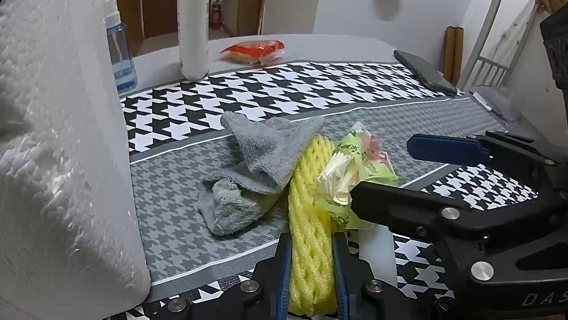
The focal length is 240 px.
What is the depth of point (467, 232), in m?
0.067
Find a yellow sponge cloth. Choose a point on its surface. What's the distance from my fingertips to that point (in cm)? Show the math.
Where the fingertips would meet: pixel (310, 240), depth ≈ 13.1 cm
Yellow sponge cloth: pixel (312, 288), depth ≈ 9.6 cm
Forward = object depth - fingertip depth = 9.6 - 13.1 = -3.5 cm
Right of the fingertips ≈ 0.1 cm
Down from the fingertips ≈ 1.2 cm
Distance = √(forward² + right² + down²) = √((-3.5)² + 0.1² + 1.2²) = 3.7 cm
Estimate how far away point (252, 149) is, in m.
0.136
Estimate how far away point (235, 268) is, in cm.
12.3
